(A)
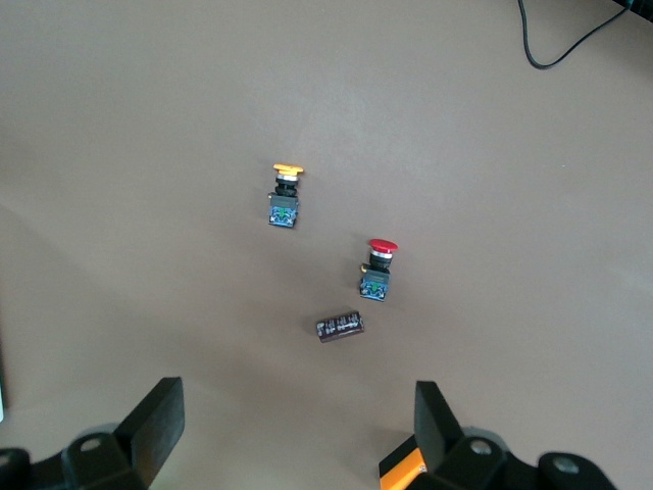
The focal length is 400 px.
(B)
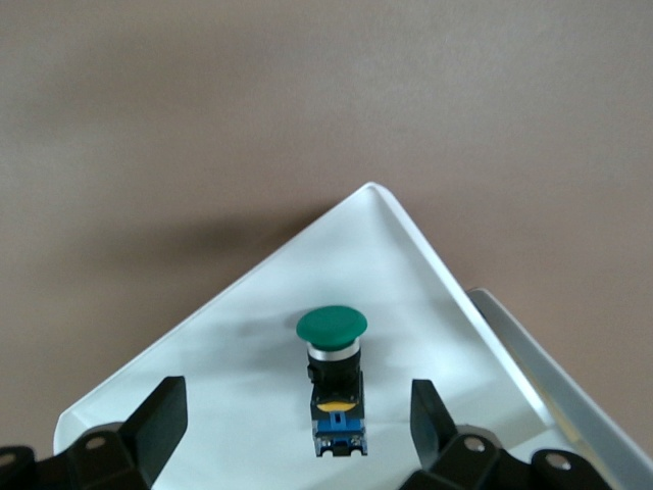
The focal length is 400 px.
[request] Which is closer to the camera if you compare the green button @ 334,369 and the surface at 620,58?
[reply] the green button @ 334,369
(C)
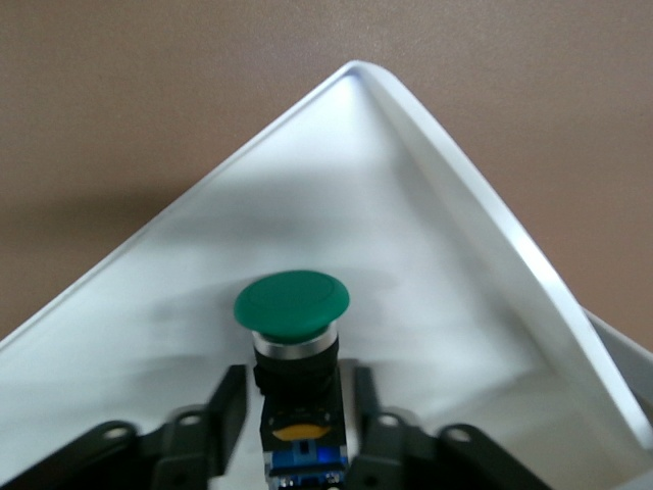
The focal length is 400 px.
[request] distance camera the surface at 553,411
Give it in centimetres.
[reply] 14 cm
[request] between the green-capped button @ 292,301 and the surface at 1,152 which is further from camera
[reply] the surface at 1,152
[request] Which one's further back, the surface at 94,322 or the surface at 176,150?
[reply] the surface at 176,150
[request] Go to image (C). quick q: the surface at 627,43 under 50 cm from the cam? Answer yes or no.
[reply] yes
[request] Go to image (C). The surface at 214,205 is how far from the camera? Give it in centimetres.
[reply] 15 cm
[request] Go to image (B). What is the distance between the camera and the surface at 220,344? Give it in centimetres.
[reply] 25 cm
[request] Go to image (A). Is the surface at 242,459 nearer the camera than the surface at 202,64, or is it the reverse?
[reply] the surface at 202,64
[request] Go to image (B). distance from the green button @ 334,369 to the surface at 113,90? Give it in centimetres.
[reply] 25 cm
